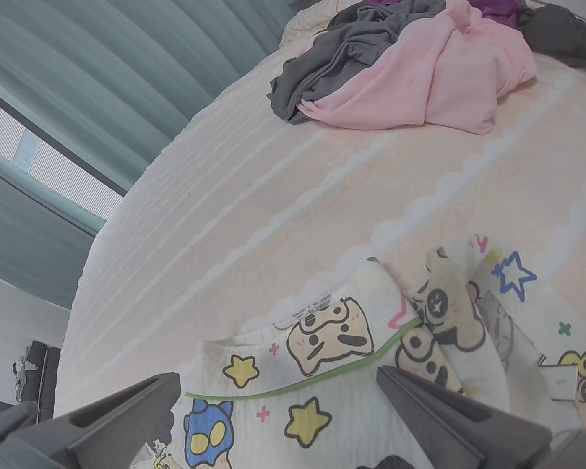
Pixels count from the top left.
1. How far off is the surface at (291, 173) from whoever took this picture? Tell me briefly.
22.8 cm from the camera.
2. Guess how far the surface at (290, 199) is from the lens. Tell me briefly.
Its depth is about 20.4 cm.
3. From the camera, how far is the surface at (368, 165)? Tell me briefly.
It's 17.8 cm away.
4. Camera-to-surface at (254, 141) range? Tell me briefly.
About 33.2 cm from the camera.
5. What's the range from the camera to the surface at (216, 329)? Tell me briefly.
Depth: 16.3 cm.
6. Camera distance of the surface at (131, 124)? Tell me briefly.
Roughly 105.1 cm from the viewpoint.
7. Give me the depth of the surface at (190, 353). Tell me briefly.
It's roughly 16.3 cm from the lens.
